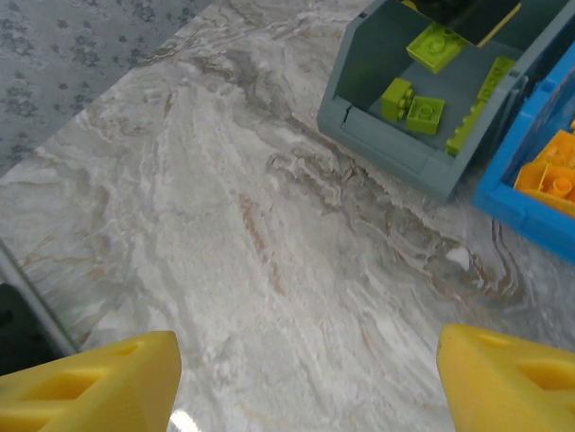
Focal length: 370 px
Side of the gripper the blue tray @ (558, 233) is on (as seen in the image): right
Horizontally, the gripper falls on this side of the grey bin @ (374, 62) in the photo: left
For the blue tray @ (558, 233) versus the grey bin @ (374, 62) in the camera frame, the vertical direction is down.
